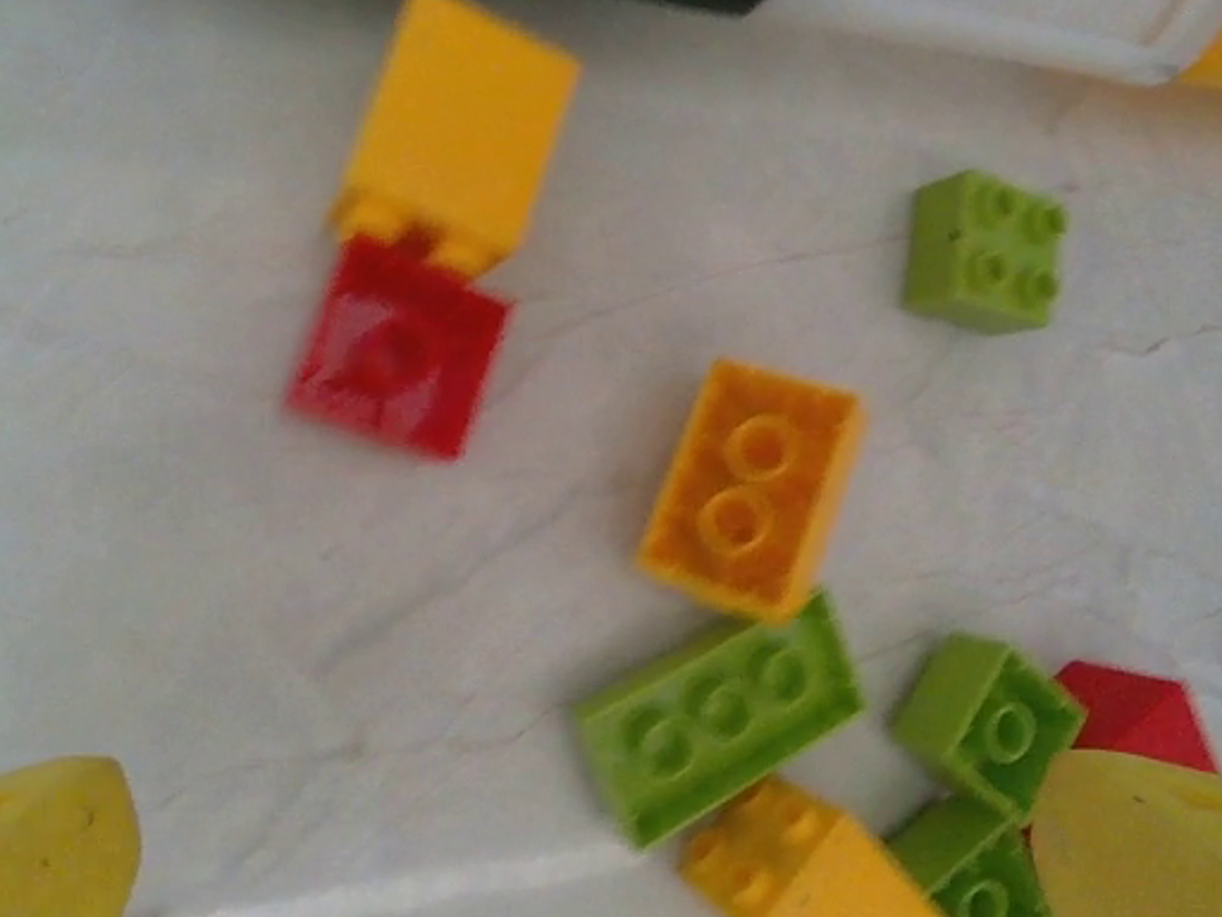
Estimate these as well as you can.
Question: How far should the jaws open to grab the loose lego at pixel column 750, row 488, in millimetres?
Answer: Around 35 millimetres, I'd say.

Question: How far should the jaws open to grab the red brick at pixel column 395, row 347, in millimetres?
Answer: Around 32 millimetres, I'd say.

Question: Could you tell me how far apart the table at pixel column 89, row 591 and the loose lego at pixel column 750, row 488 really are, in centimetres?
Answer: About 13 centimetres apart.

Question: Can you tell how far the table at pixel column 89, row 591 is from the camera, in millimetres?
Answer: The depth is 166 millimetres.

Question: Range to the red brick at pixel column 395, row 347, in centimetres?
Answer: 16 centimetres from the camera.

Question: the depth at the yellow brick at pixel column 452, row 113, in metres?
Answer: It's about 0.16 metres away.

